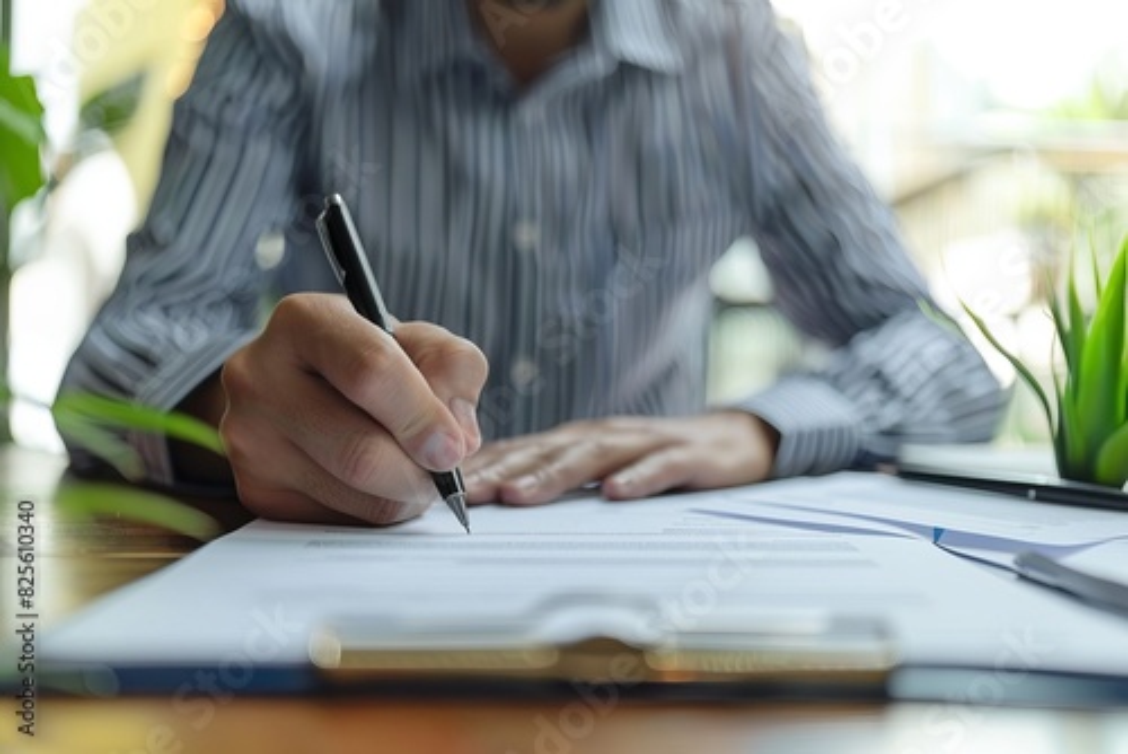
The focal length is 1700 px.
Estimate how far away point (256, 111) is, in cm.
89.3
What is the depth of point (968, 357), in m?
0.890
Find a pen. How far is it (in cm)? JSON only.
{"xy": [373, 308], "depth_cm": 61.2}
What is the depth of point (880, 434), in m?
0.842
